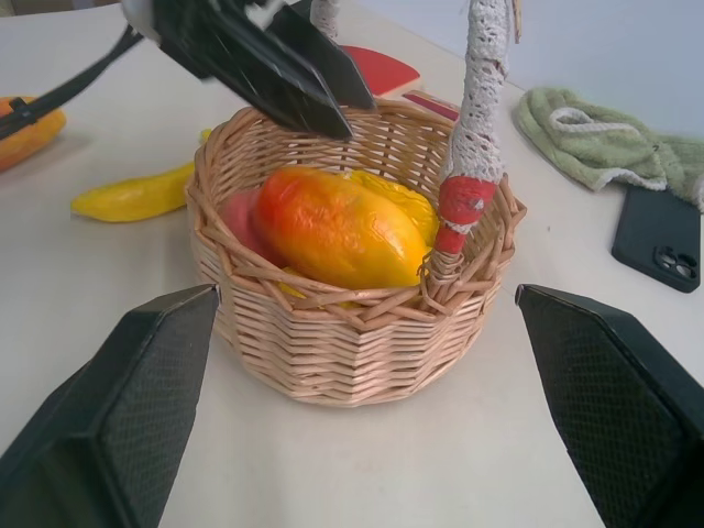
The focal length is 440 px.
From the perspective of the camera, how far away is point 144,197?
325 mm

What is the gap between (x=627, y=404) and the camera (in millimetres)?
65

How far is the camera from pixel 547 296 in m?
0.091

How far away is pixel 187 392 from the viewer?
82mm

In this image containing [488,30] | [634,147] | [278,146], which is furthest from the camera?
[634,147]

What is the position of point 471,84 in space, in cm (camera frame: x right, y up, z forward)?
(4.4, 6.3, 15.6)

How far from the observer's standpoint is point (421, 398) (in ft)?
0.872

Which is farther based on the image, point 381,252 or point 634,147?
point 634,147

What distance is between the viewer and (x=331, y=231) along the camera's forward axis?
0.785ft

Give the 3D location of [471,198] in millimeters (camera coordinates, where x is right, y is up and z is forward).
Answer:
(47, 24, 167)

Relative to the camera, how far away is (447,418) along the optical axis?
0.259 metres

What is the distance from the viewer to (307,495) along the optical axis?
220 millimetres

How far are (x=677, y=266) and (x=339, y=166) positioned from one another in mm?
304

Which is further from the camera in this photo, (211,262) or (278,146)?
(278,146)

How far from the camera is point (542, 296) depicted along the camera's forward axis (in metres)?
0.093

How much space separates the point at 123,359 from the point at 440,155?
0.301 metres

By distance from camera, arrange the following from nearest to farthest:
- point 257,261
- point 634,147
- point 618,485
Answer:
point 618,485 → point 257,261 → point 634,147

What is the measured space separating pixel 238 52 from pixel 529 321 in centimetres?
12.3

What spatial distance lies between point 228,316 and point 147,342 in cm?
17.5

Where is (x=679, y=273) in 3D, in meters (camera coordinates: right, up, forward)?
(0.283, -0.010, 0.371)

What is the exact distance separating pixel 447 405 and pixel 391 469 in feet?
0.176

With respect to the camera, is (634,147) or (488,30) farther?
(634,147)

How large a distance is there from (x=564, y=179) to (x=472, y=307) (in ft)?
1.076
